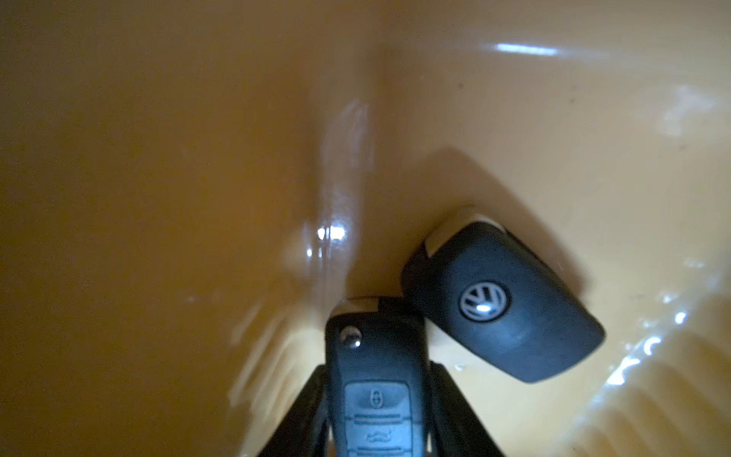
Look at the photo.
Q1. Less than 20 centimetres from the camera: is that where point (518, 251) is?
A1. Yes

Q2. What depth would a depth sensor at the camera report for the badged key @ (502, 304)?
A2. 7.8 centimetres

Q3. Depth reading at point (549, 141)?
A3. 6.7 centimetres

Q4. How far does the black car key @ (376, 395) lie from the point of view of this shot?
A4. 7.8 centimetres

Q5. Let me know the depth of point (270, 419).
A5. 6.7 centimetres

Q6. Point (538, 237) is less than 5.1 centimetres from camera, true?
A6. No

Q7. What is the depth value of point (412, 314)?
A7. 8.2 centimetres

